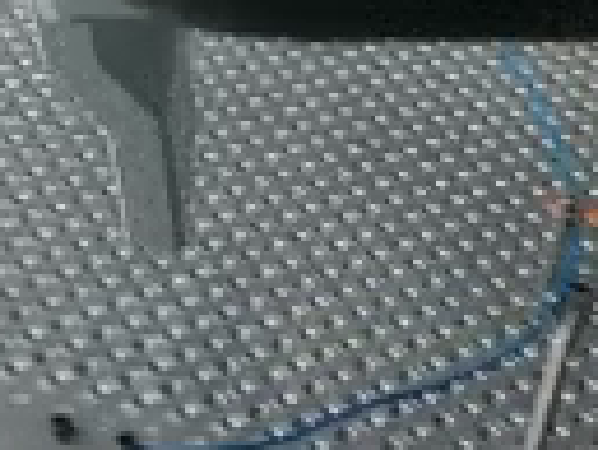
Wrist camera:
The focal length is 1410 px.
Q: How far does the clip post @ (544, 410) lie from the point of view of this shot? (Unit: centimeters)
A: It's 57.8cm away.
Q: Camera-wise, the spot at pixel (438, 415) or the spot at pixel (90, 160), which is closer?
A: That's the spot at pixel (438, 415).
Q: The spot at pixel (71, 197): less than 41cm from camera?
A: No.
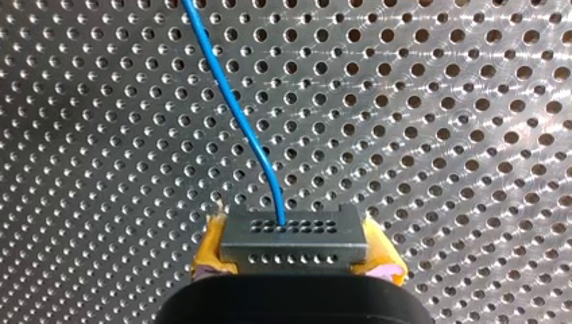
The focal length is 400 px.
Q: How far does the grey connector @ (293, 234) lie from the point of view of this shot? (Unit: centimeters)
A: It's 11.7cm away.
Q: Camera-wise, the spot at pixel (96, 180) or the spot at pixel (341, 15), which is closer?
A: That's the spot at pixel (341, 15).
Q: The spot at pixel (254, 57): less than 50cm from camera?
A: Yes.
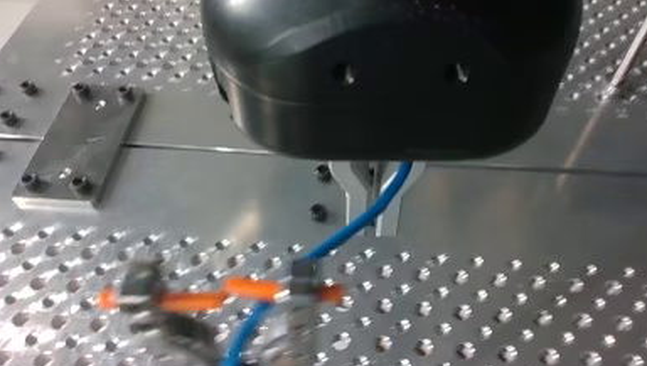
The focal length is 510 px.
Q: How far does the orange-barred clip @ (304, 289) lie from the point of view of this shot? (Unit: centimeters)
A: It's 8.5cm away.
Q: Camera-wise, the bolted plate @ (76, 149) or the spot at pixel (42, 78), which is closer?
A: That's the bolted plate @ (76, 149).
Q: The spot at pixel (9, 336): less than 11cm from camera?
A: No.
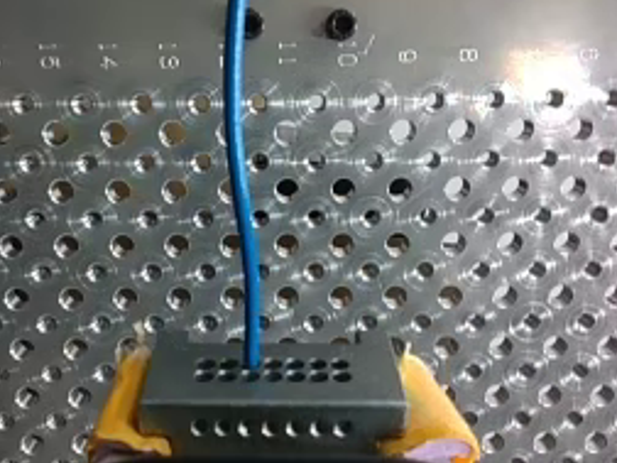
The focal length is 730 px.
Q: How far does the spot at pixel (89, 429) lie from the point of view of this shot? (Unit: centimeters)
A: It's 28.0cm away.
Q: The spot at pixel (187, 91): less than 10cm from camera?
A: No.
